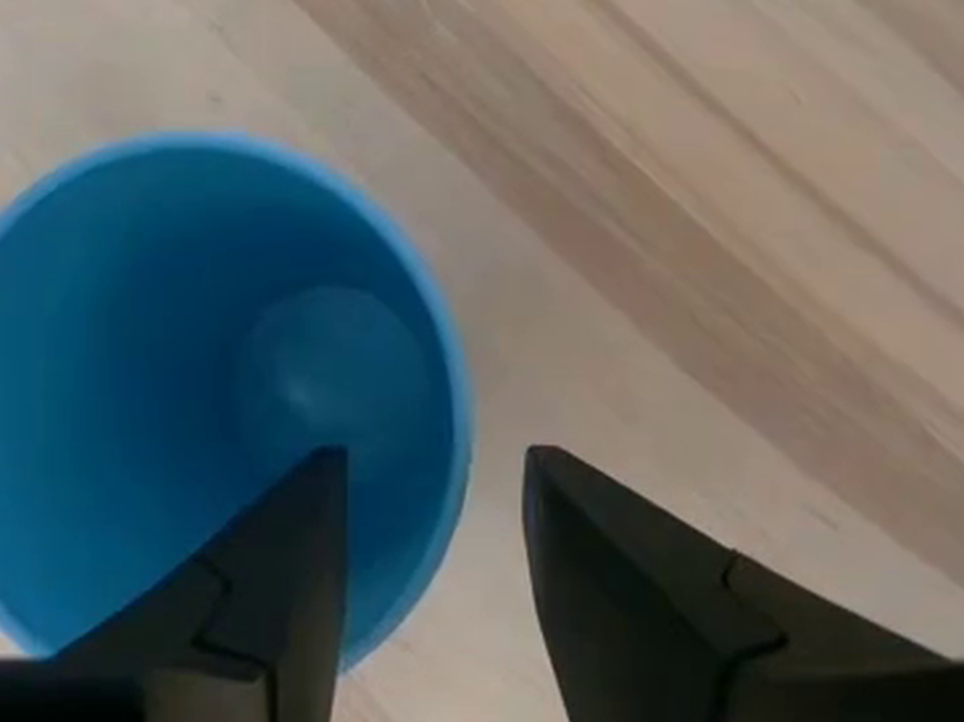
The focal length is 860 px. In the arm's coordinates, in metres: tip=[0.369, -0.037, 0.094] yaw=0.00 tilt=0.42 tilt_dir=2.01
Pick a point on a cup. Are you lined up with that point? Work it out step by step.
Cup: at (196, 328)
Going straight down, the gripper lands at: (491, 416)
Offset right in the image ≈ -0.063 m
Offset up in the image ≈ 0.021 m
Image right, in the arm's axes = (cos(yaw), sin(yaw)) = (cos(0.00), sin(0.00)) = (1.000, 0.000)
Image up, in the arm's axes = (-sin(yaw), cos(yaw)) = (0.000, 1.000)
Move = offset right * image right + offset up * image up = -0.063 * (1.000, 0.000) + 0.021 * (0.000, 1.000) = (-0.063, 0.021) m
Goal = tip + move = (0.369, -0.037) + (-0.063, 0.021) = (0.306, -0.016) m
Length of the move = sqrt((-0.063)^2 + 0.021^2) = 0.066 m
Lined up (within 0.02 m)? 0.066 >= 0.02, so no
